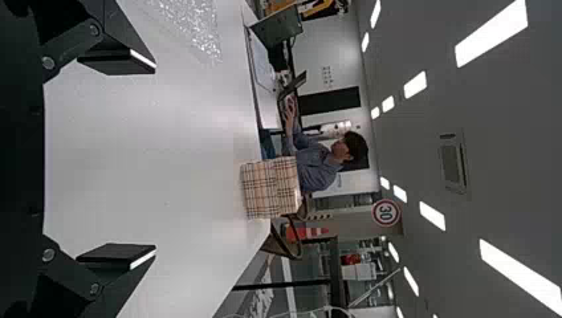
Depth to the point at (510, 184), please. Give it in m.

2.750 m.

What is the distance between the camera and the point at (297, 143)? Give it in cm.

212.4 cm.

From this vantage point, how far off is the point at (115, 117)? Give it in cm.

23.2 cm.

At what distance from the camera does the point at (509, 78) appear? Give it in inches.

101.3 in.

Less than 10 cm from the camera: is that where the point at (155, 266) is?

Nope.

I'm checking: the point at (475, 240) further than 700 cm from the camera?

Nope.

